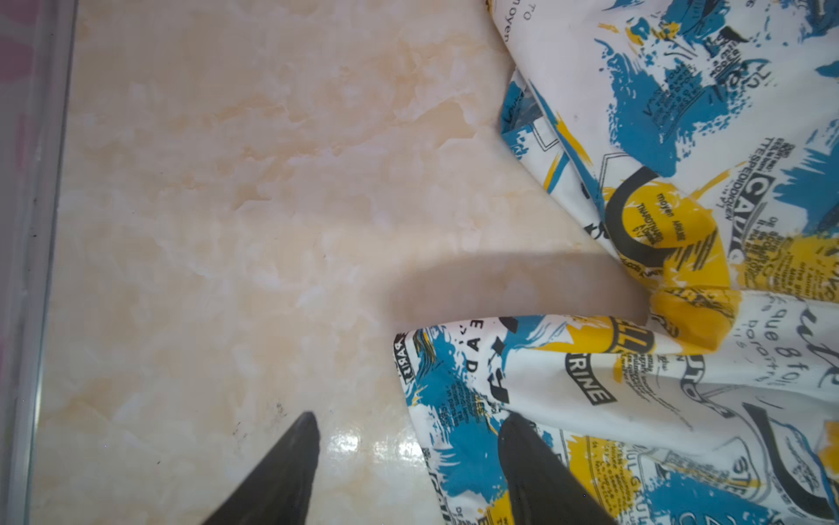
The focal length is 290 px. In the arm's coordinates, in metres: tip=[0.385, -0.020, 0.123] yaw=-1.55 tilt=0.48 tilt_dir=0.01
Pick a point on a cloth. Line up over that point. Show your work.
Cloth: pixel (681, 363)
Going straight down, the gripper lands at: (406, 350)
Offset right in the image ≈ 0.150 m
Offset up in the image ≈ -0.001 m
Image right, in the arm's axes = (cos(yaw), sin(yaw)) = (cos(-1.55), sin(-1.55)) = (0.021, -1.000)
Image up, in the arm's axes = (-sin(yaw), cos(yaw)) = (1.000, 0.021)
Move = offset right · image right + offset up · image up = 0.150 · (0.021, -1.000) + (-0.001) · (1.000, 0.021) = (0.002, -0.150) m
Target = tip + move = (0.385, -0.020) + (0.002, -0.150) = (0.387, -0.170) m
Distance to move = √(0.002² + (-0.150)²) = 0.150 m
Lined up already (within 0.02 m)? 0.150 ≥ 0.02, so no
